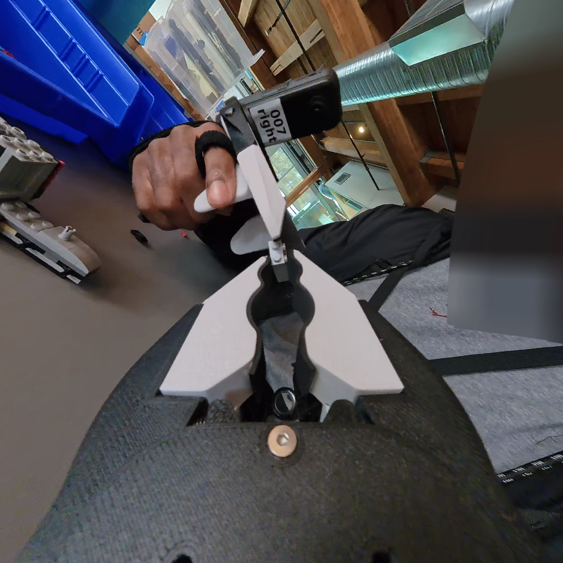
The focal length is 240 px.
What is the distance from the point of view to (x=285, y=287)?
36.8 cm

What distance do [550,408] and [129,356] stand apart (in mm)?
317

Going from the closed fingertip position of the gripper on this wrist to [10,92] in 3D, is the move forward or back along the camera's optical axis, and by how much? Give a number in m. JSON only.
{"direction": "forward", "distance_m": 0.037}

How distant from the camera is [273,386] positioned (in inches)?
11.52

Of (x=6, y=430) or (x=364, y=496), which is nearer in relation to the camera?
(x=364, y=496)

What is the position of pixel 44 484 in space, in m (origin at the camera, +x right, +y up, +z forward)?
(-0.090, -0.077, 0.090)

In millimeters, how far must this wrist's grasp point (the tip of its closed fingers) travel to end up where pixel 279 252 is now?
12

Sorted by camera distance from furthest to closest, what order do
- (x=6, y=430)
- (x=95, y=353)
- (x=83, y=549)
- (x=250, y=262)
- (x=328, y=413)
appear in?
(x=250, y=262)
(x=95, y=353)
(x=6, y=430)
(x=328, y=413)
(x=83, y=549)

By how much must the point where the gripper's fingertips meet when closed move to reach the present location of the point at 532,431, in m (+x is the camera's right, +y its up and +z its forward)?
(0.192, -0.131, 0.029)

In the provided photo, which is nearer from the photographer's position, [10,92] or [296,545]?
[296,545]

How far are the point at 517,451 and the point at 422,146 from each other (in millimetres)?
4843

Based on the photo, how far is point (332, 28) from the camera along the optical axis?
113.38 inches

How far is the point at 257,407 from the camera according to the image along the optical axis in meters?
0.215

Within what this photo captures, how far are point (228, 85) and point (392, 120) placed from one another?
10.392ft

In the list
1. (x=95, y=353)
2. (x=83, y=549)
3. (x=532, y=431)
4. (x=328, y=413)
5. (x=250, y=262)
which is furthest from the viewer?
(x=250, y=262)

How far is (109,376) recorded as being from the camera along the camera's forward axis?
13.4 cm

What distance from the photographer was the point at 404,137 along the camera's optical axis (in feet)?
12.206

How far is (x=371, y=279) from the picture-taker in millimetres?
323

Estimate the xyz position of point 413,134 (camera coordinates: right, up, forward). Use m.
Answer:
(2.073, 2.313, 3.715)

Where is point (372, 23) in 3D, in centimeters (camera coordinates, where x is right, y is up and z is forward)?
(112.1, 318.4, 291.6)

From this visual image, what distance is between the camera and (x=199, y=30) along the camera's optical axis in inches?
50.89

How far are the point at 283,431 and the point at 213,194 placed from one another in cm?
14.4

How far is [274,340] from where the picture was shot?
1.108ft

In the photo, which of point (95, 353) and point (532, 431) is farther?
point (532, 431)

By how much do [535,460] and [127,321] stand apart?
0.314 metres

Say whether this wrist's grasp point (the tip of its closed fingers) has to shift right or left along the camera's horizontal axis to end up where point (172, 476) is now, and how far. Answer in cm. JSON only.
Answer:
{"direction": "left", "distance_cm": 2.1}

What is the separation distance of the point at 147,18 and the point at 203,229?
2.796m
